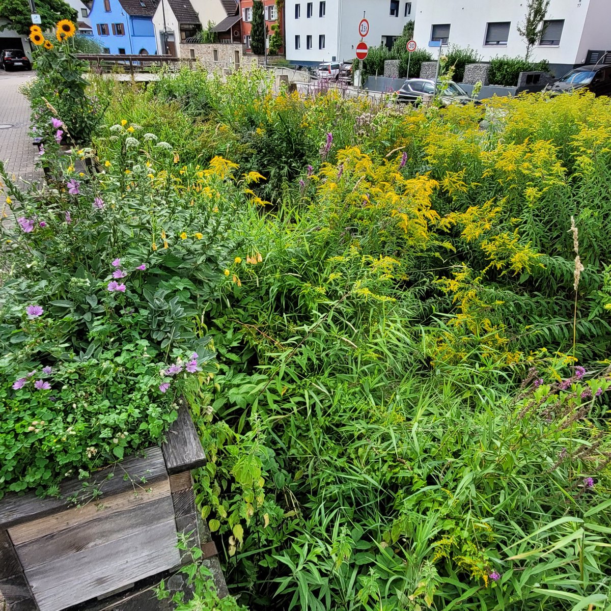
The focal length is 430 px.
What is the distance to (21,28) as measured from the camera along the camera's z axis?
39781 mm

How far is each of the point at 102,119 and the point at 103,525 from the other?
570 centimetres

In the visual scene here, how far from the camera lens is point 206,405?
2.10 m

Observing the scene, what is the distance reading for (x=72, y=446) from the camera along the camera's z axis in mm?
1398

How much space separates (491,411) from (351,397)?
2.36ft

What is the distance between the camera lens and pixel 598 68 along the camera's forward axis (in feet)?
54.4

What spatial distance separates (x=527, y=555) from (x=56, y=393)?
1.68 meters

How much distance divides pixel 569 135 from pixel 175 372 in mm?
5214

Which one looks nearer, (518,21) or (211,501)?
(211,501)

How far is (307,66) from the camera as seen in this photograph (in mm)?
35781

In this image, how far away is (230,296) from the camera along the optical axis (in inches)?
115

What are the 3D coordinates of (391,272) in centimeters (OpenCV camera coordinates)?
(67, -26, 332)

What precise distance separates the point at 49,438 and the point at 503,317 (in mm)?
3264

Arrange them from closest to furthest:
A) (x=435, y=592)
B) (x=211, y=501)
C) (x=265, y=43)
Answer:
1. (x=435, y=592)
2. (x=211, y=501)
3. (x=265, y=43)

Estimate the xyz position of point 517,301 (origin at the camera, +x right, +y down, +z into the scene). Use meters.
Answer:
(1.77, -0.03, 3.56)

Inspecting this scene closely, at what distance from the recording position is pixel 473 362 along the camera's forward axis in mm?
3014

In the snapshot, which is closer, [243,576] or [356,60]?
[243,576]

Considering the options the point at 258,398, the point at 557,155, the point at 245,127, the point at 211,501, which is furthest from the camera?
the point at 245,127

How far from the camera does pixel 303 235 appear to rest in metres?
3.22

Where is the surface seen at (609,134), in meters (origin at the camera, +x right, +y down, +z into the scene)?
(2.94, -1.66, 4.12)

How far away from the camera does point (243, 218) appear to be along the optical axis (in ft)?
11.1

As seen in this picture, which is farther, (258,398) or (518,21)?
(518,21)

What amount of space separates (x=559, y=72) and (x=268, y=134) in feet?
78.0
